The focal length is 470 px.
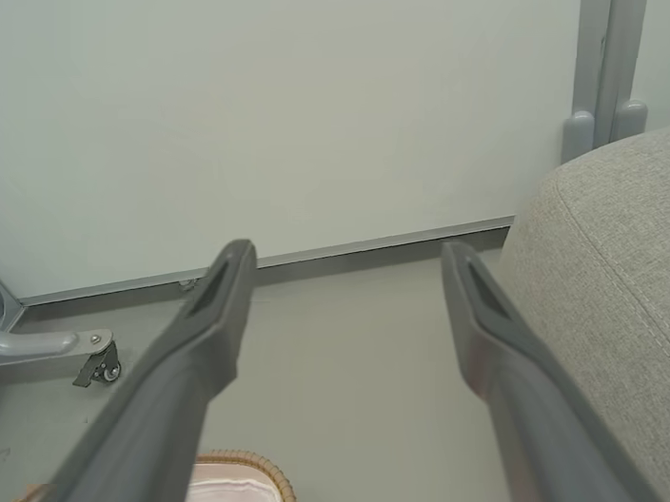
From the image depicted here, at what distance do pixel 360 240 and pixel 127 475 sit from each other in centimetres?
69.1

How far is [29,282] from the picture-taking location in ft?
2.623

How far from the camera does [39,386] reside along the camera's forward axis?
2.525 ft

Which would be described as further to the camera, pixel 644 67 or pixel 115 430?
pixel 644 67

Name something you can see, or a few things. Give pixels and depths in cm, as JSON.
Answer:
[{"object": "basket", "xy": [255, 469], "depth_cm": 43.3}]

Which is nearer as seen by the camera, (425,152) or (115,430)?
(115,430)

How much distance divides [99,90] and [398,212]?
17.60 inches

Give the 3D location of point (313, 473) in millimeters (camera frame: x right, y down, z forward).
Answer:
(-25, 262, 568)

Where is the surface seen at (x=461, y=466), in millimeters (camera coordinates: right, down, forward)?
(141, 241, 541)

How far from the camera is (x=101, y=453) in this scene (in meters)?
0.063

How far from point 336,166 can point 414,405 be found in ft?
1.097

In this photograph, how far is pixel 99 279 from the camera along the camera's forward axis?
79.7 cm

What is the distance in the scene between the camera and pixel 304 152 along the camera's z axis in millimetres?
646

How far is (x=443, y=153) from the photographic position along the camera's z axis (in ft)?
2.131

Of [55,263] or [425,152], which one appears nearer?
[425,152]

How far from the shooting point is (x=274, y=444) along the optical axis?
609mm

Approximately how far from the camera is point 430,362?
0.650 m

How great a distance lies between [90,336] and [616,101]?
0.824 metres
